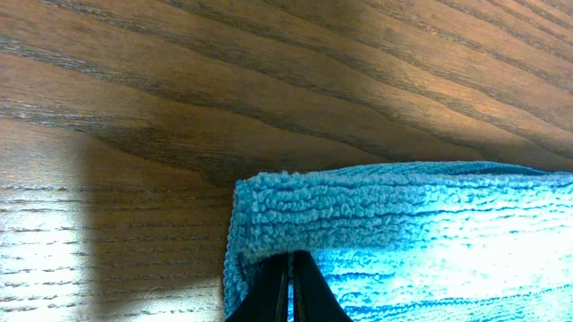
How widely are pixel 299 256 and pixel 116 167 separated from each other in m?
0.06

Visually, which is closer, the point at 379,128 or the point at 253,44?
the point at 253,44

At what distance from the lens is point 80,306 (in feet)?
0.27

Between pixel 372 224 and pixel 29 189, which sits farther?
pixel 372 224

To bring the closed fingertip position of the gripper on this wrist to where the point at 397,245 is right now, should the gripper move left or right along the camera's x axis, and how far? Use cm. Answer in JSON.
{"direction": "right", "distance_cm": 3.9}

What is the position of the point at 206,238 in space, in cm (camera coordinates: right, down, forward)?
(-2.6, 2.4, 9.2)

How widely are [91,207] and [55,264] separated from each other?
18 mm

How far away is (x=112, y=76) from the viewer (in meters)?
0.08

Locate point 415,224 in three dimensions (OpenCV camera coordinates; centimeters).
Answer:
(4.4, 2.2, 10.1)

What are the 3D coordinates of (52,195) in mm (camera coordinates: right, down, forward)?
(-61, 9, 75)

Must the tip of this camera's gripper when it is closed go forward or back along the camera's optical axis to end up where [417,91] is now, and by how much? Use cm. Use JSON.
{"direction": "forward", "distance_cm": 2.0}

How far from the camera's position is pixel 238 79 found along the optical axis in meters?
0.09

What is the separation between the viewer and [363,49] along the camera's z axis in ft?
0.34

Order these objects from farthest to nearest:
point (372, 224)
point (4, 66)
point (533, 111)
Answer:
point (533, 111)
point (372, 224)
point (4, 66)

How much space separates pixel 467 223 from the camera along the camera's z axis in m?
0.11

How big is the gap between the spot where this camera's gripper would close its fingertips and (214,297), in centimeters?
2.6

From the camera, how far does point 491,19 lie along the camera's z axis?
0.12 metres

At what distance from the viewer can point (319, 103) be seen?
10.0 centimetres

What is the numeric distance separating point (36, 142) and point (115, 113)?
19 millimetres

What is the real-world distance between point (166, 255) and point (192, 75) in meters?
0.05

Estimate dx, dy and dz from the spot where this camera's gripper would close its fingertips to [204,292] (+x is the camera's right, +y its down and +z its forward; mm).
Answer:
(-27, 9, 0)

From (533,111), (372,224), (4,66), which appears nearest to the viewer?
(4,66)

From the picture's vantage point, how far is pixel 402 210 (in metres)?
0.10

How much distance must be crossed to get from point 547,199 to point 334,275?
0.314 feet

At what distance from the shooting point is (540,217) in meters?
0.12

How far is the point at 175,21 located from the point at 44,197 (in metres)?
0.06
